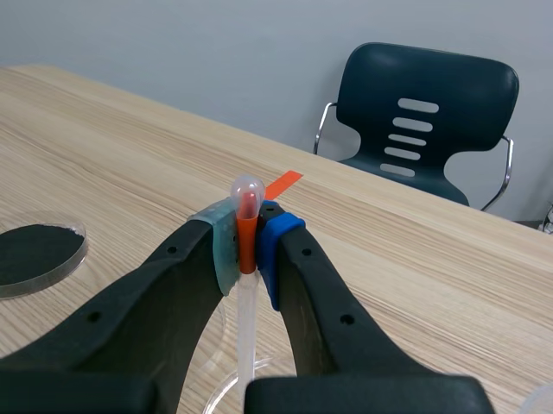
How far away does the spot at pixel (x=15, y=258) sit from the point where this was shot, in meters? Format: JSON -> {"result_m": 0.259}
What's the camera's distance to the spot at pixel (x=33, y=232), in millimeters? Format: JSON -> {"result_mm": 285}
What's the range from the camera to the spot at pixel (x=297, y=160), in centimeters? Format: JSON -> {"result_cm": 44.6}
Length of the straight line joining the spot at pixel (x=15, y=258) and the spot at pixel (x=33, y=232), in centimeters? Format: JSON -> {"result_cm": 3.3}
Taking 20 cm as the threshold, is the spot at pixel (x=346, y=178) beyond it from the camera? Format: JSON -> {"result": true}
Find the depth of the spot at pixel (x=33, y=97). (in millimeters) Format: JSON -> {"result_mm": 549}
